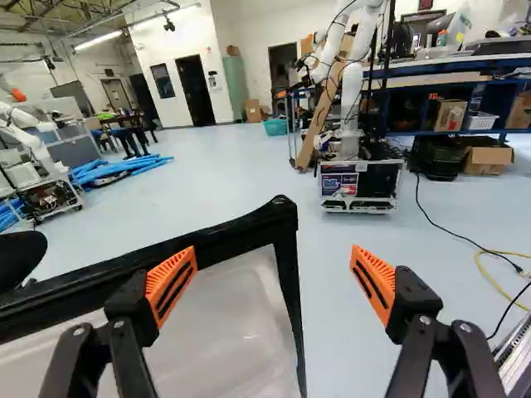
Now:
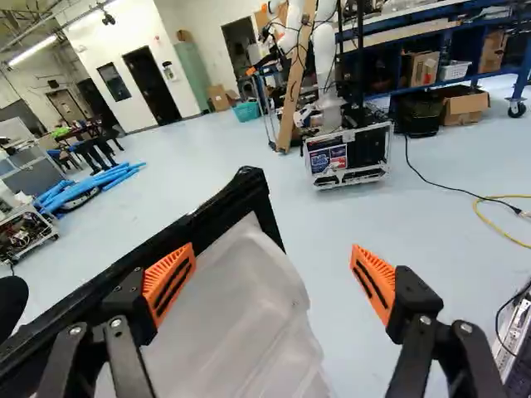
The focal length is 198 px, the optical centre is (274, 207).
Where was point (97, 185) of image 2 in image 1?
[127, 169]
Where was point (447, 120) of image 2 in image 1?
[468, 168]
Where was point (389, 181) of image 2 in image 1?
[396, 216]
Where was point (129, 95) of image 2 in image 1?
[174, 95]
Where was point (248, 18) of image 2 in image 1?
[294, 44]
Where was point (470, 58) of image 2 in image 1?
[498, 112]
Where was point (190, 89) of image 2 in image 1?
[228, 99]
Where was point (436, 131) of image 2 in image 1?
[454, 177]
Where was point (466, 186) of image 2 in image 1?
[472, 236]
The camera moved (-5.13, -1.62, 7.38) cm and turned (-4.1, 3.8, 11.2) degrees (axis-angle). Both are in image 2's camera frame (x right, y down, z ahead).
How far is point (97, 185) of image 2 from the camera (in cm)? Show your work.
In image 1: (127, 169)
Lens distortion: small
Without the rotation = (127, 169) rotated by (4.1, -3.8, -11.2) degrees = (97, 184)
Shift in y = 184 - 185 = -1 px, too small to triangulate
Depth ≈ 283.4 cm
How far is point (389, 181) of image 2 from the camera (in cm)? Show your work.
In image 1: (396, 216)
Lens distortion: small
Without the rotation = (396, 216) rotated by (4.1, -3.8, -11.2) degrees = (377, 180)
Shift in x = 377 - 389 = -12 px
Pixels from centre = 377 - 274 = 103 px
Depth = (focal length * move right - pixels from centre * move ahead) / shift = (198 * (-5.13) - 103 * 7.38) / (-12) = (-1015.74 - 760.14) / (-12) = -1775.88 / (-12) = 148.0 cm
